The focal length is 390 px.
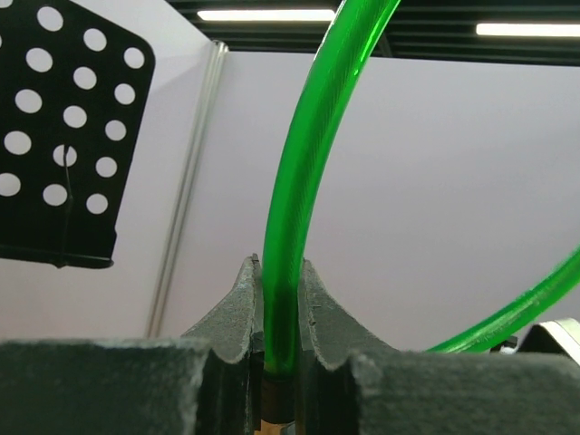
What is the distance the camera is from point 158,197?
955 mm

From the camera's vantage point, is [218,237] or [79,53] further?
[218,237]

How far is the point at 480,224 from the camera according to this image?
0.757m

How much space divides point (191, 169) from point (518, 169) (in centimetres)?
74.7

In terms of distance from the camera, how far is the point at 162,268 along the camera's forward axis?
1.018m

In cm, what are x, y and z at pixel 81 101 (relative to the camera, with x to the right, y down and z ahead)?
(-22.2, -12.4, 41.3)

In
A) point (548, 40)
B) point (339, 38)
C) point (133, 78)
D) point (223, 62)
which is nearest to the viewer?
point (339, 38)

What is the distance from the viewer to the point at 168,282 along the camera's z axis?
1024mm

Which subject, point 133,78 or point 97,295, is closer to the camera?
point 133,78

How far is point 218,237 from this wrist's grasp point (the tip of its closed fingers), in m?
0.857

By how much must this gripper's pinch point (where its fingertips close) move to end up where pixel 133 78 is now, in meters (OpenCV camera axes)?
(-0.175, -0.177, 0.294)

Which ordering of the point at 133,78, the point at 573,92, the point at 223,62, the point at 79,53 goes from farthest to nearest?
the point at 223,62
the point at 573,92
the point at 133,78
the point at 79,53

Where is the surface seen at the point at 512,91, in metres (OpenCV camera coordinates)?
(0.431, -0.243, 0.759)

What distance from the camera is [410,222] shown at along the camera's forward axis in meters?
0.810

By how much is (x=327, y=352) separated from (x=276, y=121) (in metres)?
0.918

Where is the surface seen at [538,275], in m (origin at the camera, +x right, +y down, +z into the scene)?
(0.454, 0.105, 0.712)

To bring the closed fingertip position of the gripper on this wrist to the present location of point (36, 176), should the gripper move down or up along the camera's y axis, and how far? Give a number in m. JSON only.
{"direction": "up", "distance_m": 0.061}

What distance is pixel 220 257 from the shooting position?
0.979 metres

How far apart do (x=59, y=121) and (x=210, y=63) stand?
0.688 metres

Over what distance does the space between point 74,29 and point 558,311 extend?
84.1cm

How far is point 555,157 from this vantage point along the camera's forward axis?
28.30 inches

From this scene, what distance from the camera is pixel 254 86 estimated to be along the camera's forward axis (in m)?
0.988

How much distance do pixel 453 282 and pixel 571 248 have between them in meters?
0.208

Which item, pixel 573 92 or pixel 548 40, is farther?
pixel 548 40

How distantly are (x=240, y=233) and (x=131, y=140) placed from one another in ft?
1.744

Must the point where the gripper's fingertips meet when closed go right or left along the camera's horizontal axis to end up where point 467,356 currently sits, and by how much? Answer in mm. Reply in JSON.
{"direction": "right", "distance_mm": 19}

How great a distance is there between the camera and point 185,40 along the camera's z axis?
93.6cm
